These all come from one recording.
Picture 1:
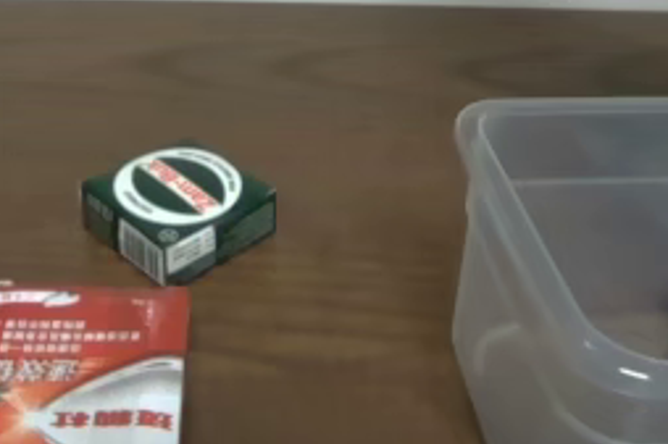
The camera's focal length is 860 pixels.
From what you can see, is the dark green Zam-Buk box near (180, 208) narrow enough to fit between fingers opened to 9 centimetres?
Yes.
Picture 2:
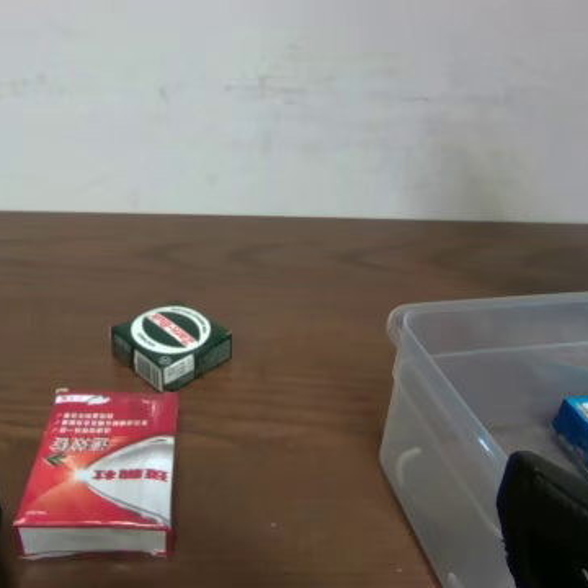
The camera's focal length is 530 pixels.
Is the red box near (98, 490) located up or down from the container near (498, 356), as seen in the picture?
Down.
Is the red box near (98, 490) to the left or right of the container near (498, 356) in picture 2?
Left.
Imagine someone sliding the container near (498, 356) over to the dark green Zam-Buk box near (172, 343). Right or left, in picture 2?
Left.
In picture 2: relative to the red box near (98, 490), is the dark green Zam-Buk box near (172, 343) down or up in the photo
Up.
